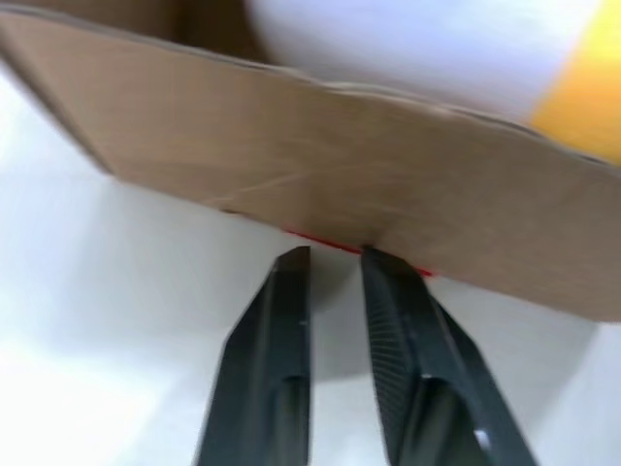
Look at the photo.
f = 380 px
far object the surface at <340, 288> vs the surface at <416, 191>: surface at <340, 288>
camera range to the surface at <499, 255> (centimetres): 7.9
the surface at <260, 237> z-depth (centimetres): 9.9
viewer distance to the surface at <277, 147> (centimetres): 5.9
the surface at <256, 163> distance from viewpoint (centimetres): 6.5
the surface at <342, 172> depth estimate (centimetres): 6.2
